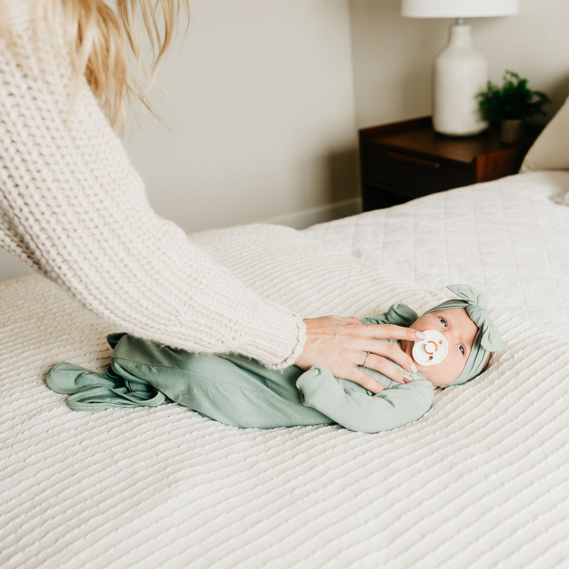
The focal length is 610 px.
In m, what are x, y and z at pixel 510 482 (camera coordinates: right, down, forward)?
(0.29, 0.26, 0.79)

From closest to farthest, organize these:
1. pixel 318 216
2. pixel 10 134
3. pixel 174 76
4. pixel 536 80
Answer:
pixel 10 134 → pixel 536 80 → pixel 174 76 → pixel 318 216

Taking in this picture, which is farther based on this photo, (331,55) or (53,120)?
(331,55)

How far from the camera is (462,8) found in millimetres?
2190

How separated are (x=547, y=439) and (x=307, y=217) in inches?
106

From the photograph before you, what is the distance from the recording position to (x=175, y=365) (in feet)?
3.24

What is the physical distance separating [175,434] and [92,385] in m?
0.20

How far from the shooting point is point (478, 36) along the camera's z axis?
8.67 ft

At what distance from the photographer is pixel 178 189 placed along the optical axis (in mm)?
3061

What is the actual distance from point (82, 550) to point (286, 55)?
9.27 ft

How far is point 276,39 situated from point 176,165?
81cm

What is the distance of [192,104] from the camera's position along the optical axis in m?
2.96

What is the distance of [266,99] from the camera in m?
3.14

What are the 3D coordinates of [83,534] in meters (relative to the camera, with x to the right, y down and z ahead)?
(-0.25, 0.31, 0.75)

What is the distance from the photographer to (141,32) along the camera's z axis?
896 mm

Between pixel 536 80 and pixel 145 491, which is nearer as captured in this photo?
pixel 145 491

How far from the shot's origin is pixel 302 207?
3.46 meters

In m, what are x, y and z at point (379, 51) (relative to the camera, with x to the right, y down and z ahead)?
(0.49, -1.19, 3.15)

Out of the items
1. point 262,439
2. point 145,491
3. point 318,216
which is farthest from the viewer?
point 318,216

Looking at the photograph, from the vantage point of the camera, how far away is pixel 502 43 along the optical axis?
254 cm

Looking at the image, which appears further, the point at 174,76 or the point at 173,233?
the point at 174,76

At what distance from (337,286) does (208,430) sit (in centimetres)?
49

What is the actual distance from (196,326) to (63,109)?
13.0 inches
